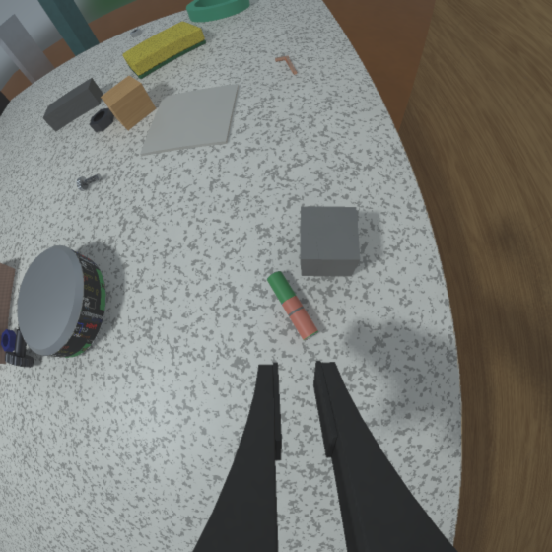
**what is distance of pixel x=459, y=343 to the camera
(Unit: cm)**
approximately 54.2 cm

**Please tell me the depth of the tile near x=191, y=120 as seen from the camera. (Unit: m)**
approximately 0.227 m

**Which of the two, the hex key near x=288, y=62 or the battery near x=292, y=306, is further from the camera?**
the hex key

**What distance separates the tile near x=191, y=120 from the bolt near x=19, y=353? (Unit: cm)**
approximately 26.3 cm

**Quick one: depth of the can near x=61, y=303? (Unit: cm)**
approximately 15.5 cm

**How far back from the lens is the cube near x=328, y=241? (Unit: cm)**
approximately 14.9 cm

